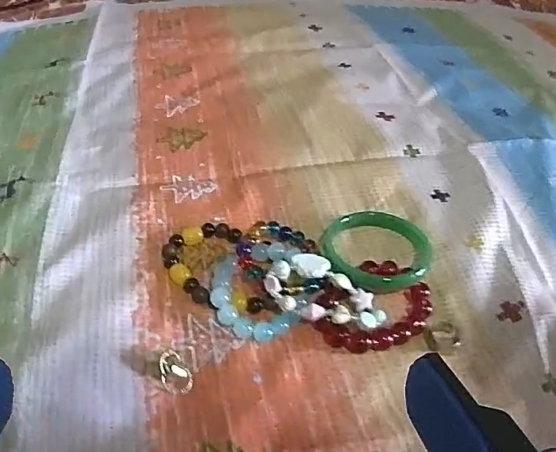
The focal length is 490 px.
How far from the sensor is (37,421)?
0.696 feet

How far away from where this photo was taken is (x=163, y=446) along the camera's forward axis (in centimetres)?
21.5

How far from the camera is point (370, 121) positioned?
0.44 meters

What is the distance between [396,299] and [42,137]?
0.34 meters

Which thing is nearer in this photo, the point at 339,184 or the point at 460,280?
the point at 460,280

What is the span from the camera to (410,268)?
31.3cm

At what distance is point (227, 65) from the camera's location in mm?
517

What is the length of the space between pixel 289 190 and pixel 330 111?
12.4 centimetres

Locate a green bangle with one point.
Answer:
(374, 250)

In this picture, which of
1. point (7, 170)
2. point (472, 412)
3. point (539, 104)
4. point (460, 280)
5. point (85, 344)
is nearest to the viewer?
point (472, 412)

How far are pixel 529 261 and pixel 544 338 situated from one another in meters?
0.07

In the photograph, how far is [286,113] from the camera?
44.5 centimetres

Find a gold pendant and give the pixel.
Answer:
[173, 371]

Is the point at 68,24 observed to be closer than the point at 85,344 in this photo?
No

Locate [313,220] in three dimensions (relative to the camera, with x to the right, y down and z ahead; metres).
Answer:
(0.025, -0.004, 0.345)

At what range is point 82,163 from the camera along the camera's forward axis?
0.38 meters

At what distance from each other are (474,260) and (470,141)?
0.15 metres

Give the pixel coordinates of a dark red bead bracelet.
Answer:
(358, 341)

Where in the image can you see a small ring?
[445,337]

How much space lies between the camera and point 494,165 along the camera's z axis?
0.40 meters

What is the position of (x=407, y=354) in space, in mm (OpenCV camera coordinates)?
(76, 73, 267)
